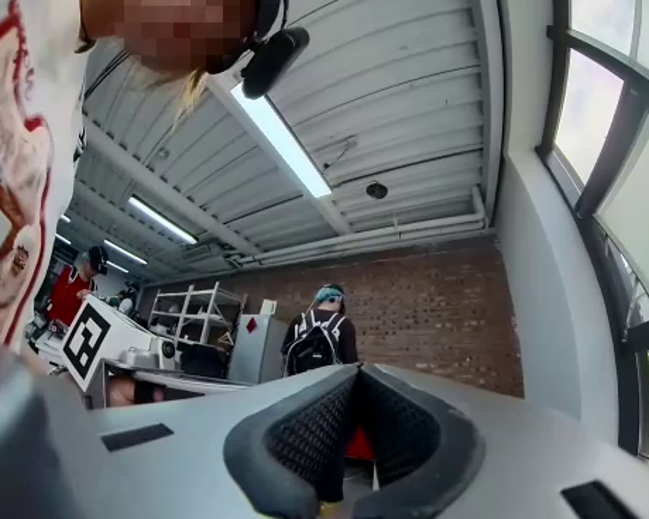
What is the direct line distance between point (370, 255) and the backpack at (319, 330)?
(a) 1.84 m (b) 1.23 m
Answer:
a
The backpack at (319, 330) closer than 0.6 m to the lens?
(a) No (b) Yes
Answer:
a
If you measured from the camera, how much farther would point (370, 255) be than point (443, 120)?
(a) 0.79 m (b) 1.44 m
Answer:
b
